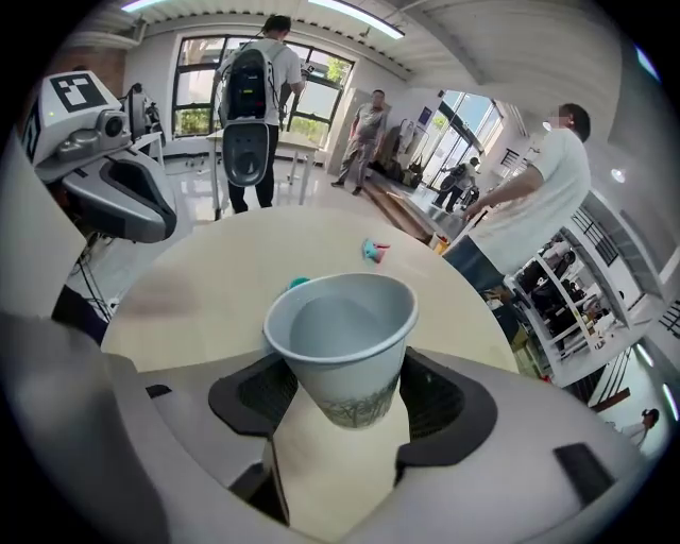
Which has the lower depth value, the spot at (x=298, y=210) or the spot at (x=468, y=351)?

The spot at (x=468, y=351)

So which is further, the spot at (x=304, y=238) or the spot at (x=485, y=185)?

The spot at (x=485, y=185)

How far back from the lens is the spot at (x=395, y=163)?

360.6 centimetres

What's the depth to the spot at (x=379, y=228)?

54.4 centimetres

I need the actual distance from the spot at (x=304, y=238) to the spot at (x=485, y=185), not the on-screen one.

780.0 centimetres

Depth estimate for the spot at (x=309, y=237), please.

38.4 centimetres

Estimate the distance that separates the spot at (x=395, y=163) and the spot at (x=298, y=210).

435.0 centimetres

